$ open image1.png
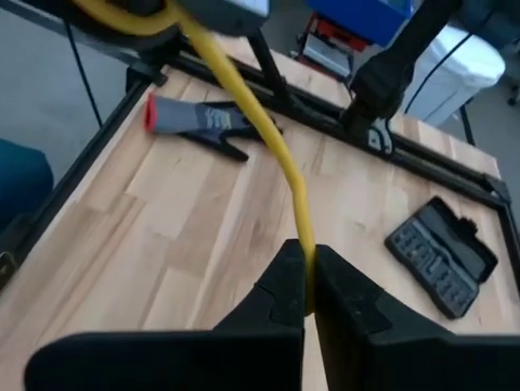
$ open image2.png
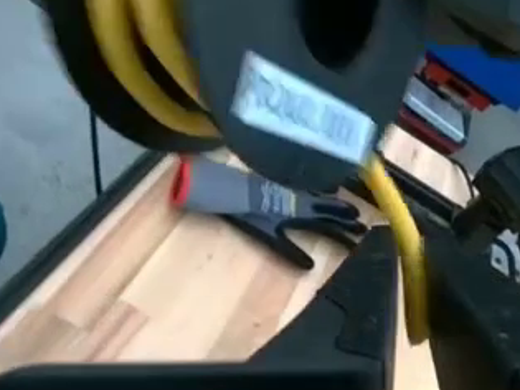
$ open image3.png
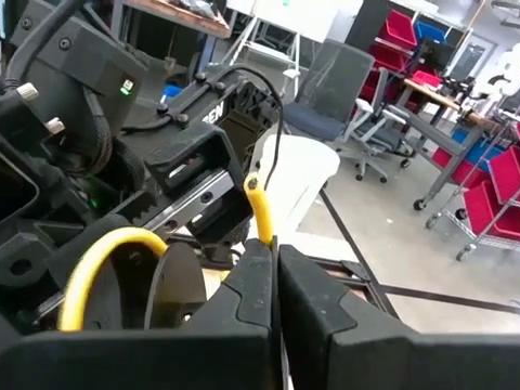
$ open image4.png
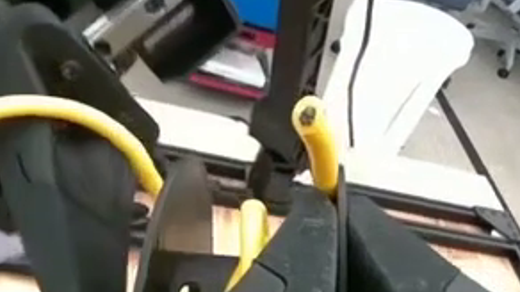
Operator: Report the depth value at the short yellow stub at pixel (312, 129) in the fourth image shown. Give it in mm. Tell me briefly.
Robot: 105 millimeters, roughly.
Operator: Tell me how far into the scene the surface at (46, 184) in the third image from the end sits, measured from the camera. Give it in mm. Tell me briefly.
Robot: Approximately 1423 millimeters.
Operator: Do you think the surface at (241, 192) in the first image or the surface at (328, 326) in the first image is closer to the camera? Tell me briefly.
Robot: Closer: the surface at (328, 326) in the first image
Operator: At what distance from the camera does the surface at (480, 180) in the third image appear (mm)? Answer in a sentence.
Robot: It's about 3094 millimeters away.
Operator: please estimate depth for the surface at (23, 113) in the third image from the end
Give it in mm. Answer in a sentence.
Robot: I'd estimate 1536 millimeters.
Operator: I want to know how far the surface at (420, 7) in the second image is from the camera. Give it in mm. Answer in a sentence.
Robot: The depth is 107 millimeters.
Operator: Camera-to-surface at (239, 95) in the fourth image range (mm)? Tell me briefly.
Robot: Around 2366 millimeters.
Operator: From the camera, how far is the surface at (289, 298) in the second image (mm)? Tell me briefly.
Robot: 532 millimeters, roughly.
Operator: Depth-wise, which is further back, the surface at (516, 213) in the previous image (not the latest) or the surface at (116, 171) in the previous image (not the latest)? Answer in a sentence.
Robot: The more distant is the surface at (516, 213) in the previous image (not the latest).
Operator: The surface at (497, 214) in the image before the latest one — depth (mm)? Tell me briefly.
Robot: Looks like 2785 millimeters.
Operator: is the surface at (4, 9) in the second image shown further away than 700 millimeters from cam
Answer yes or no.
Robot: Yes.
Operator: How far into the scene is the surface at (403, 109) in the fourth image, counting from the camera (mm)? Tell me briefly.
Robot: Maybe 1982 millimeters.
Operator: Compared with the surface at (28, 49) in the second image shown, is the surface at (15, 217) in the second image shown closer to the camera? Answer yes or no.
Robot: Yes.
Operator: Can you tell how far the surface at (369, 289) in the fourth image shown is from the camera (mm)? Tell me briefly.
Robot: 81 millimeters.
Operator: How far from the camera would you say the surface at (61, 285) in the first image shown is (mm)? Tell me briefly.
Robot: Close to 376 millimeters.
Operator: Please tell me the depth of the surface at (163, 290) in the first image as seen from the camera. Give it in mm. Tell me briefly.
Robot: Close to 407 millimeters.
